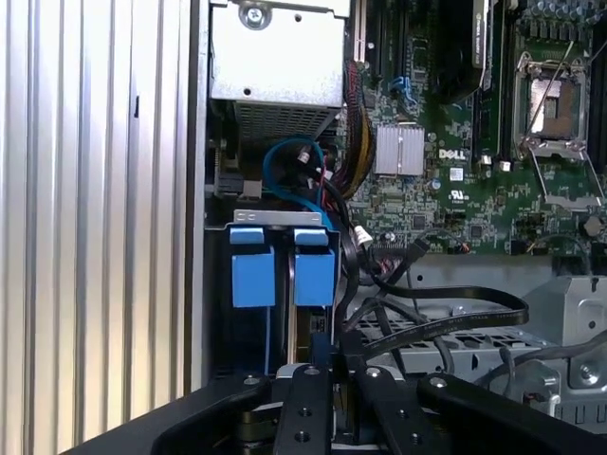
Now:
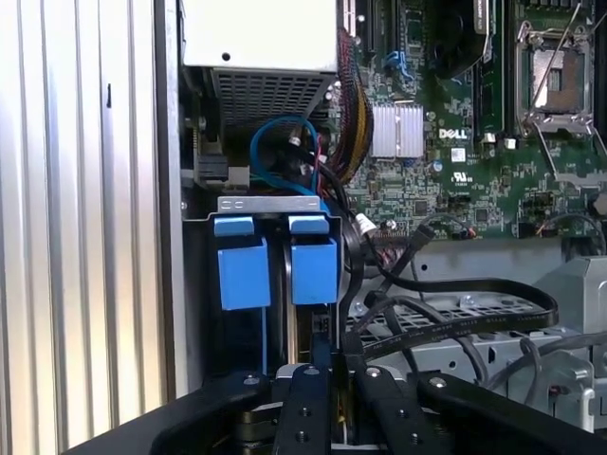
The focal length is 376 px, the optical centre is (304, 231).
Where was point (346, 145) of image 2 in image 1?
[350, 164]
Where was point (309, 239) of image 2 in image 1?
[311, 249]
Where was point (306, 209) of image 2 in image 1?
[310, 224]
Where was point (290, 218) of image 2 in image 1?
[295, 231]
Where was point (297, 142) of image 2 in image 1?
[305, 160]
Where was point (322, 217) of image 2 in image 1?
[323, 231]
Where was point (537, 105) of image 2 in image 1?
[533, 131]
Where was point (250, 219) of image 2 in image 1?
[261, 230]
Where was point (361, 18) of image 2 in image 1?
[371, 45]
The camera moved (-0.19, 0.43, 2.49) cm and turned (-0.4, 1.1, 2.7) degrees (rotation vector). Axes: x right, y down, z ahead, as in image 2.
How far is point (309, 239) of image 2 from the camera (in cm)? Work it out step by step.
Same point in image 1: (311, 249)
Lens distortion: small
Without the rotation = (311, 249) rotated by (0.4, -1.1, -2.7) degrees = (305, 246)
Disparity in y = 246 - 239 = 7 px, too small to triangulate
Estimated depth ~ 16.6 cm
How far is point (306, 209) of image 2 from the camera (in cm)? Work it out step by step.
Same point in image 1: (310, 224)
Lens distortion: small
Without the rotation = (310, 224) rotated by (0.4, -1.1, -2.7) degrees = (302, 221)
Disparity in y = 221 - 209 = 12 px
Pixels from centre = 221 - 231 = -10 px
Depth = (focal length * move down - pixels from centre * move ahead) / disparity = (376 * 0.43 - (-10) * 2.49) / 12 = (161.68 - (-24.9)) / 12 = 186.58 / 12 = 15.5 cm
